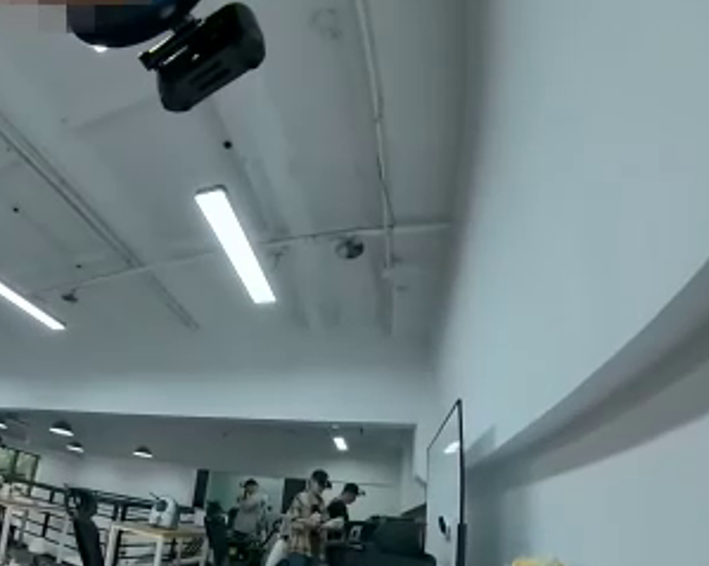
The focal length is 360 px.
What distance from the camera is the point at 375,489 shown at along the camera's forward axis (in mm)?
3999

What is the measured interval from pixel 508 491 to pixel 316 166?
2174 millimetres

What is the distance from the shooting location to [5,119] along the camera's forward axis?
6.059 ft

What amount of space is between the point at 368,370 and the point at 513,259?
93.15 inches

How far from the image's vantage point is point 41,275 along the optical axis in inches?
128.65

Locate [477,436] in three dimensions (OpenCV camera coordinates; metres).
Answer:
(0.681, 0.758, 1.790)

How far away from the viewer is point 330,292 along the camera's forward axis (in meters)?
3.460

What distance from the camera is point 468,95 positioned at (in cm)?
192.7

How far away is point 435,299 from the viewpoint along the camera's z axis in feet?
10.755

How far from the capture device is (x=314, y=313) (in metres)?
3.694

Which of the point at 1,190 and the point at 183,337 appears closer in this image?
the point at 1,190

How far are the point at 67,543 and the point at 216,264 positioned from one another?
3756 millimetres

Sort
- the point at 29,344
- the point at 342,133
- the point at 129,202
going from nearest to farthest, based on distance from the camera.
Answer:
the point at 342,133 → the point at 129,202 → the point at 29,344

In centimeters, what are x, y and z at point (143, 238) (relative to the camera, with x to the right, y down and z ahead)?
(-186.0, -50.9, 295.8)

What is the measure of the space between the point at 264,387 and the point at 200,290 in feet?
4.061

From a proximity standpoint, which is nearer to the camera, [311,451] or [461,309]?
[461,309]

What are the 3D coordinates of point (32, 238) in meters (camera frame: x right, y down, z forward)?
(-3.186, -0.716, 2.819)

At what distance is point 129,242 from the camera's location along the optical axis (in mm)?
2987

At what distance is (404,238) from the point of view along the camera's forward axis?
9.068ft

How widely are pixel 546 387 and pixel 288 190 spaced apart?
6.716ft

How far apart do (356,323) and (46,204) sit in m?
3.254

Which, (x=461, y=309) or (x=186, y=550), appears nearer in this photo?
(x=461, y=309)

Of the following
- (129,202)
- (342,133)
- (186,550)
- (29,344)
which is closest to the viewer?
(342,133)
